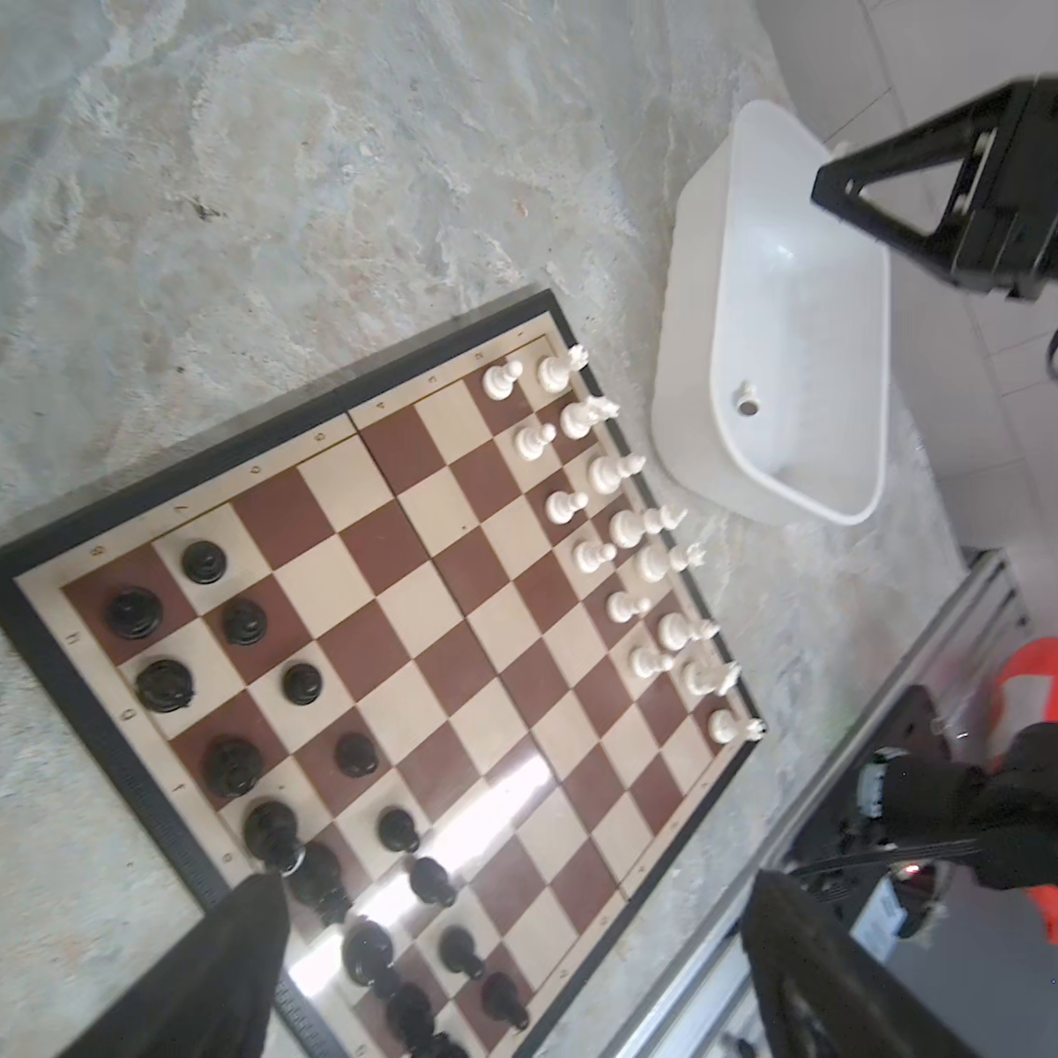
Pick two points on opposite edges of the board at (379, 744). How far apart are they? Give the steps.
True size ≈ 29.2 cm
Endpoints: (164, 850), (696, 590)
Size in pixels = sqrt((696 - 164)^2 + (850 - 590)^2) = 592 px
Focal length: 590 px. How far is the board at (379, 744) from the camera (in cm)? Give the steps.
Distance from the camera = focal length * true size / size in pixels = 590 * 29.2 / 592 = 29.1 cm
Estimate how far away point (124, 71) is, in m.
0.26
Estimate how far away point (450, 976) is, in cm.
26.0
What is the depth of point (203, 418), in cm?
25.4
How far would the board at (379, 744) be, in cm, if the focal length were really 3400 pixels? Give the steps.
Distance from the camera = focal length * true size / size in pixels = 3400 * 29.2 / 592 = 167.7 cm
